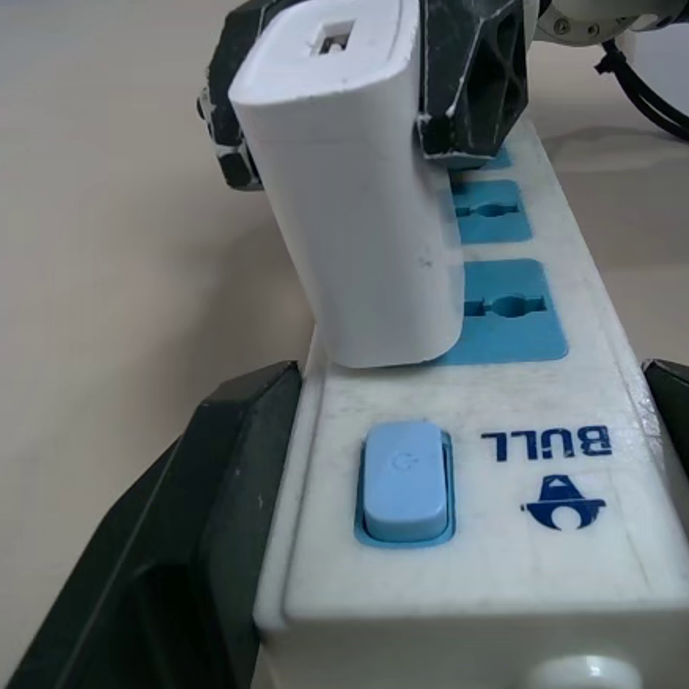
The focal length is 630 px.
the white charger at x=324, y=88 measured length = 6 centimeters.
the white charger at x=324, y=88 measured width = 2 centimeters.
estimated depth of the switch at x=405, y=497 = 8 centimeters.
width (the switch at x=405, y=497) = 1 centimeter.
